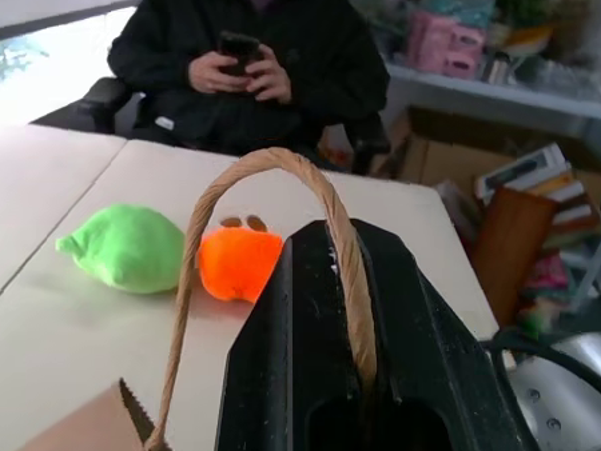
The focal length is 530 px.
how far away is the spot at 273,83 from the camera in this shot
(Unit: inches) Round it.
40 inches
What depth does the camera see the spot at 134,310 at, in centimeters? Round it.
40 centimeters
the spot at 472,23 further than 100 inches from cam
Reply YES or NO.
NO
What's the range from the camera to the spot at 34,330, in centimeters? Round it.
37 centimeters
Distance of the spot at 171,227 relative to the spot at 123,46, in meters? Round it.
0.88 meters
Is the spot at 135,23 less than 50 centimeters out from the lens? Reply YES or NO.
NO
